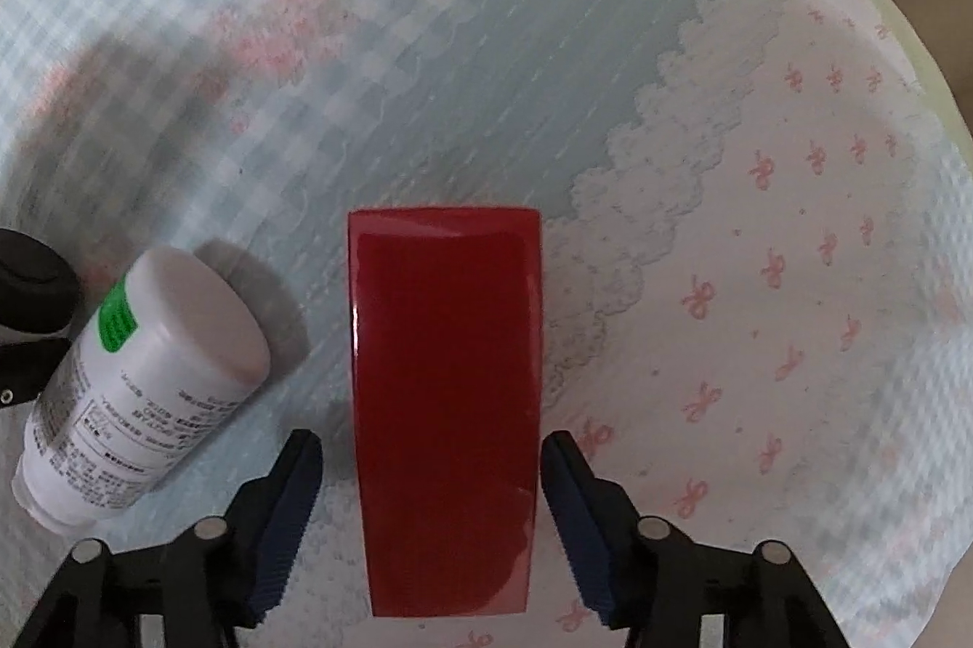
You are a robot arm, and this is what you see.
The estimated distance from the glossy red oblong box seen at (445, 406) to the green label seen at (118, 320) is 3 in.
